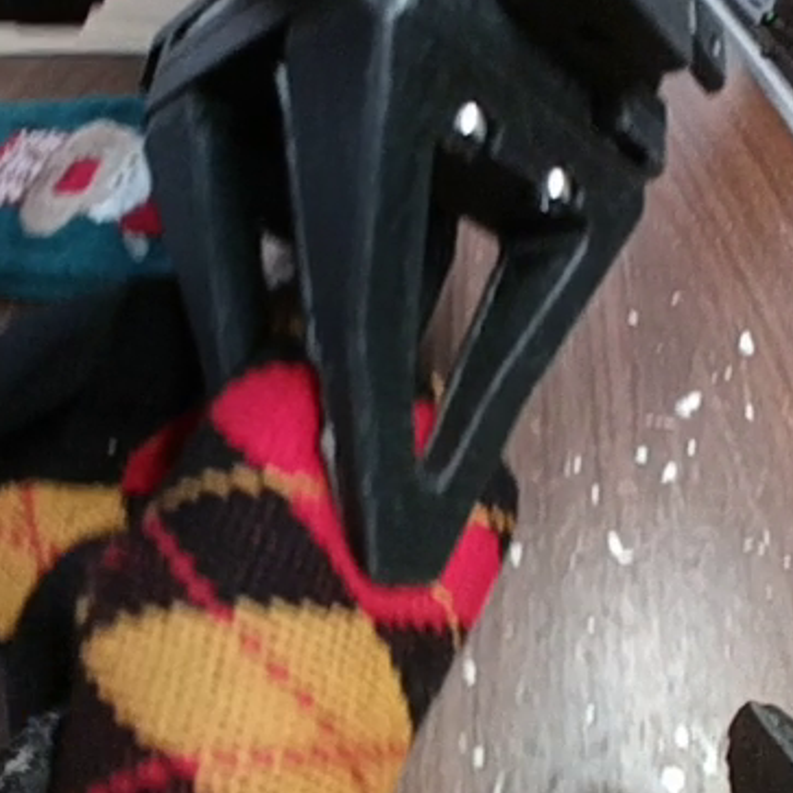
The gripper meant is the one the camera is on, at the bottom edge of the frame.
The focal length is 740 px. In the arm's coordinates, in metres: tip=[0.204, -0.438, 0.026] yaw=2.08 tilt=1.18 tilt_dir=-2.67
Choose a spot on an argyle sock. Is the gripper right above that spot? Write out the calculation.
Argyle sock: at (254, 689)
Spot straight below the gripper: (415, 756)
Gap right in the picture ≈ -0.020 m
Gap up in the picture ≈ 0.001 m
Picture right, in the arm's axes = (cos(yaw), sin(yaw)) = (cos(2.08), sin(2.08)) = (-0.487, 0.873)
Picture up, in the arm's axes = (-sin(yaw), cos(yaw)) = (-0.873, -0.487)
Move = gap right · picture right + gap up · picture up = -0.020 · (-0.487, 0.873) + 0.001 · (-0.873, -0.487) = (0.009, -0.018) m
Target = tip + move = (0.204, -0.438) + (0.009, -0.018) = (0.213, -0.456) m
Length of the move = √(0.009² + (-0.018)²) = 0.02012 m
Lined up (within 0.02 m)? 0.02012 ≥ 0.02, so no
